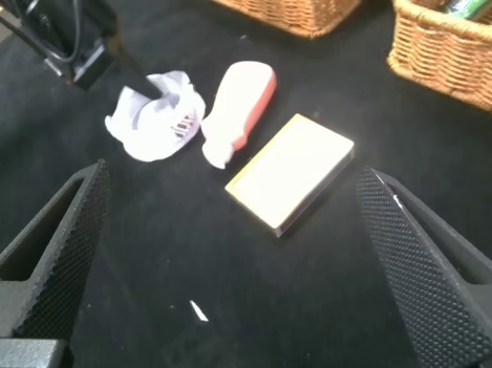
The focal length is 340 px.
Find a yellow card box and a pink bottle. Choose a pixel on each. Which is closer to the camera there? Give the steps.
Yellow card box: at (292, 167), depth ≈ 28.4 cm
Pink bottle: at (235, 105), depth ≈ 32.7 cm
Compare the depths: 28.4 < 32.7
Closer to the camera: yellow card box
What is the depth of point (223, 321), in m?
0.265
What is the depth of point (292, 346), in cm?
23.8
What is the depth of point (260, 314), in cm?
25.7
